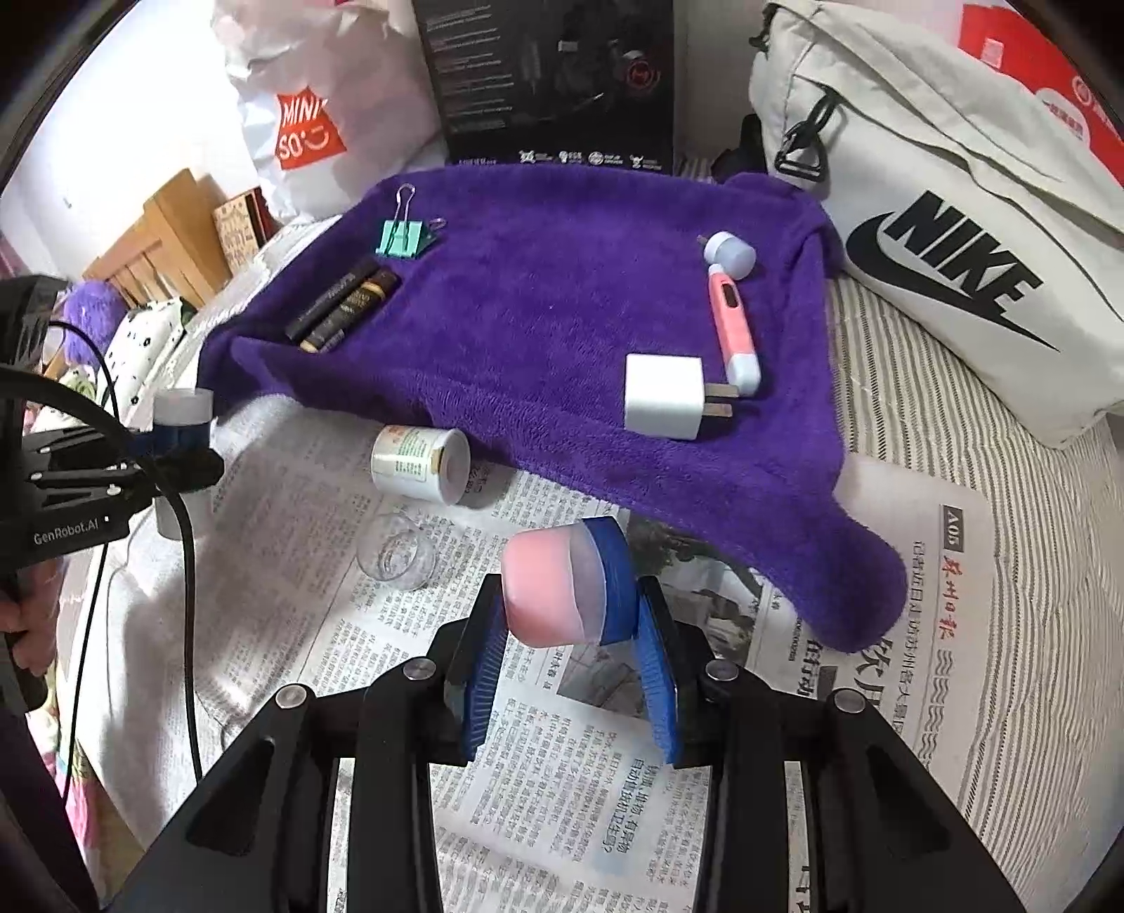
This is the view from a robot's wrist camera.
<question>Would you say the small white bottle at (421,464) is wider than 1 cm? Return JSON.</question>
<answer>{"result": true}</answer>
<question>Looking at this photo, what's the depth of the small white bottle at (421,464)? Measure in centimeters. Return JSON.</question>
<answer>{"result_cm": 15.0}</answer>
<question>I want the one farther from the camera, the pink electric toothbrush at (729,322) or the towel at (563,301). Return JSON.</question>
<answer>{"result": "towel"}</answer>
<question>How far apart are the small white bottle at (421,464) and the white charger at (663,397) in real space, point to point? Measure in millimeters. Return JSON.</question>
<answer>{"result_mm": 90}</answer>
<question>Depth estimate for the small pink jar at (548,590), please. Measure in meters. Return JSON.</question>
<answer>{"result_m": 0.108}</answer>
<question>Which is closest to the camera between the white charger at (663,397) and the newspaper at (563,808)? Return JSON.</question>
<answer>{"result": "newspaper"}</answer>
